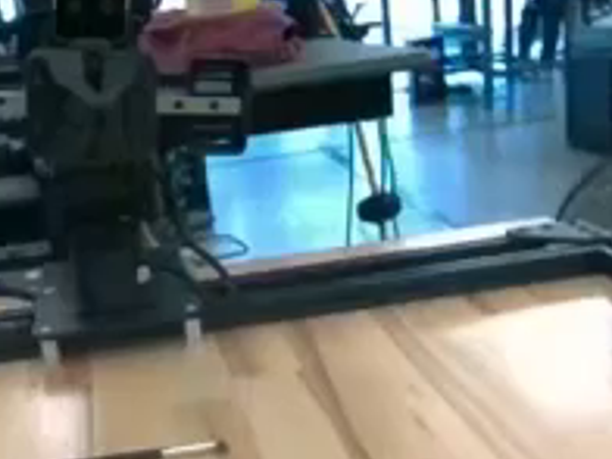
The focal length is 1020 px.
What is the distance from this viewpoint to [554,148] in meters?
4.577

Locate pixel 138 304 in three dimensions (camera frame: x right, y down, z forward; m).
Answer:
(-0.125, 0.056, 0.752)

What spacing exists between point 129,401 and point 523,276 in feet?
1.072

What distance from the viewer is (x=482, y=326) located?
72.7 centimetres

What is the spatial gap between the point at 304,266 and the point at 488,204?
301.8 cm

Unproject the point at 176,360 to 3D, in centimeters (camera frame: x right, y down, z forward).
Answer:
(-9.1, 9.1, 70.3)

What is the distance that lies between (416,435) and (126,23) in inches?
11.25

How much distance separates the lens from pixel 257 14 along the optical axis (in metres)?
1.207

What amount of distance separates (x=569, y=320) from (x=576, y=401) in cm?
13.7

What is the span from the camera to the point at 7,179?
1.105 m

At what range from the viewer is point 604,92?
4631 mm

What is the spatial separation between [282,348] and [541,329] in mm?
170

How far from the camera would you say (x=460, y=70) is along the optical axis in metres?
5.193

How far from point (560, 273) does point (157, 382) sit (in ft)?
1.070

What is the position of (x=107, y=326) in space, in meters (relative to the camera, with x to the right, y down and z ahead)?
(-0.145, 0.070, 0.732)

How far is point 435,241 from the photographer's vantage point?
0.893 meters

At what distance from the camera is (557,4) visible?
509.4 centimetres

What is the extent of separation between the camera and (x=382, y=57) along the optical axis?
1150 millimetres
